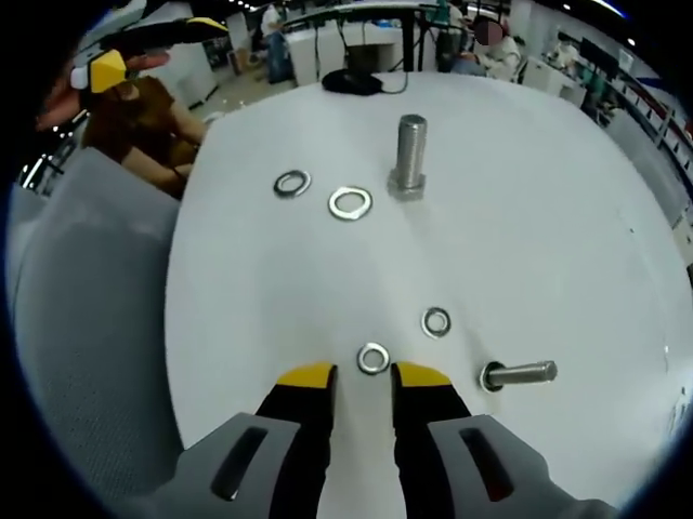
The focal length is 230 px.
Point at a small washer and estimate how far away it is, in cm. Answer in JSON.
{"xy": [375, 358], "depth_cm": 12.6}
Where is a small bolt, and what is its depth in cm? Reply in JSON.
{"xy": [520, 374], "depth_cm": 7.7}
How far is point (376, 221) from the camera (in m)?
0.171
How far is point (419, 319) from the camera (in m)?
0.135
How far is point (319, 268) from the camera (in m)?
0.156
